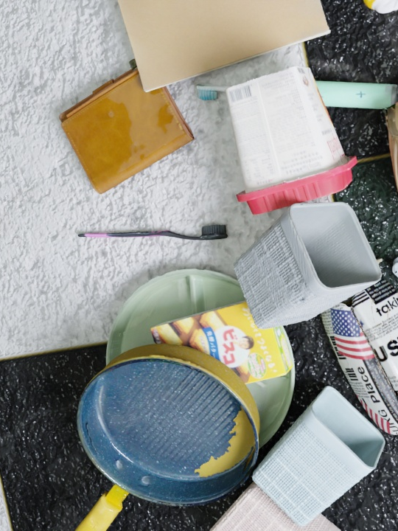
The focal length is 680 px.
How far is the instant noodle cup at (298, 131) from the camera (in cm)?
67.8
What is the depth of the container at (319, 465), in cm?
72.9
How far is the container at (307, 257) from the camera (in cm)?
67.5
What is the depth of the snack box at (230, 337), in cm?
74.1
